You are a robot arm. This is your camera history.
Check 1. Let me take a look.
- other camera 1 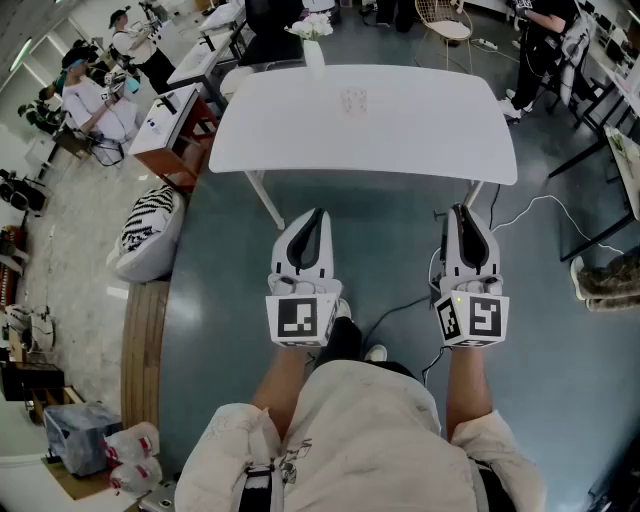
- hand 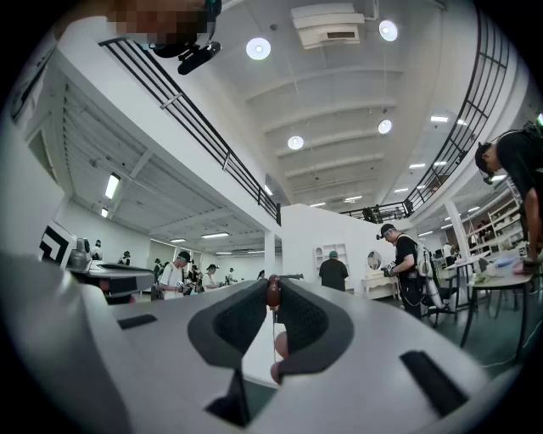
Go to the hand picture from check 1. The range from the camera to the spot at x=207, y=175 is 190 centimetres.
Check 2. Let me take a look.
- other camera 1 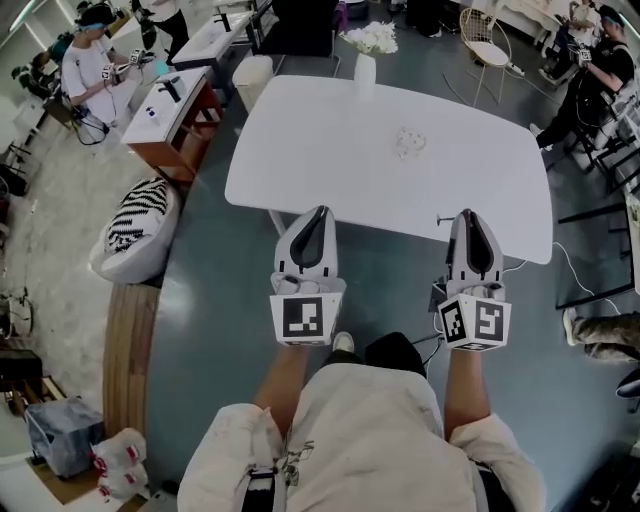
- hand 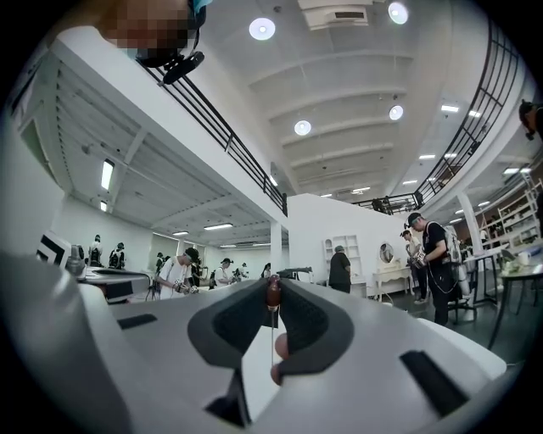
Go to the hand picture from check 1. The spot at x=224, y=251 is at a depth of 766 centimetres.
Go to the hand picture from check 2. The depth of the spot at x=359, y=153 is 567 centimetres.
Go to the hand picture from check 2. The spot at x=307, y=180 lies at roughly 816 centimetres from the camera.
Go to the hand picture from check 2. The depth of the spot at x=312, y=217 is 436 centimetres.
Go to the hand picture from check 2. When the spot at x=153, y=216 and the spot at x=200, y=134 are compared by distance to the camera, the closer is the spot at x=200, y=134.
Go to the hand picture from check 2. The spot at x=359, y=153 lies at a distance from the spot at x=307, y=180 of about 356 centimetres.
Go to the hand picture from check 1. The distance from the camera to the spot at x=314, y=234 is 438 centimetres.
